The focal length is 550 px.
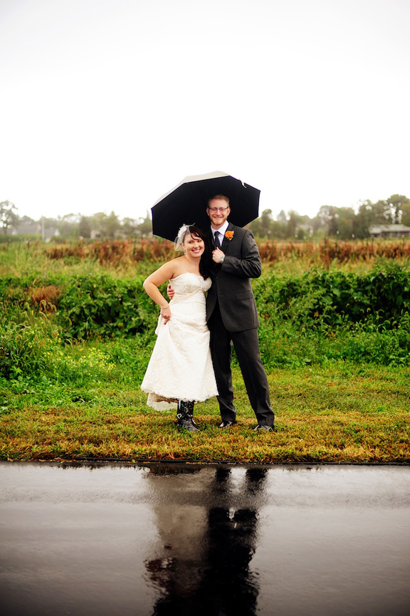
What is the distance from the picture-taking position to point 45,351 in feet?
26.5

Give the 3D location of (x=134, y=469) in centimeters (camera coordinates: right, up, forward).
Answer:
(-59, -136, 464)

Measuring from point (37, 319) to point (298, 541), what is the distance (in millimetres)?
7195

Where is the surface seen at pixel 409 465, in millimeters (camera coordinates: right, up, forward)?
(1761, -1355, 4742)

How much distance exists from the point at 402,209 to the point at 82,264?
45.9ft

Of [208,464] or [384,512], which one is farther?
[208,464]

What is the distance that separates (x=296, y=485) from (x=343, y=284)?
21.2 ft

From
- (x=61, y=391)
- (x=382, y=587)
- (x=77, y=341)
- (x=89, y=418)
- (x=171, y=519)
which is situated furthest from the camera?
(x=77, y=341)

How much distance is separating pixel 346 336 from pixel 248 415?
12.7 feet

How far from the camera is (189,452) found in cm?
491

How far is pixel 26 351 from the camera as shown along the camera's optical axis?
7852mm

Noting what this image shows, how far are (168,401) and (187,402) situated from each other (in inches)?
8.5

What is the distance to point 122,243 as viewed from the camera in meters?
17.1

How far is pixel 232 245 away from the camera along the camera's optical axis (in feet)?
18.5

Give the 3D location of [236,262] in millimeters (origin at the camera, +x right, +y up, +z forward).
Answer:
(309, 451, 5441)

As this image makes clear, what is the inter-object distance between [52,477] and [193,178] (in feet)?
9.98

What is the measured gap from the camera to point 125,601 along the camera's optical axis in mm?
2740

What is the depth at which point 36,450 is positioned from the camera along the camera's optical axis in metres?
5.00

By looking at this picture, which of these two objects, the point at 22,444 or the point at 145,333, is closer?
the point at 22,444

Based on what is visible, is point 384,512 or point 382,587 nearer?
point 382,587

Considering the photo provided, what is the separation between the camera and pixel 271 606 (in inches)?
107

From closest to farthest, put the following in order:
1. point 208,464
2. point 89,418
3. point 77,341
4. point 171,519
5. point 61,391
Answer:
point 171,519 < point 208,464 < point 89,418 < point 61,391 < point 77,341

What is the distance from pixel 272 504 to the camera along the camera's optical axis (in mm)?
3928
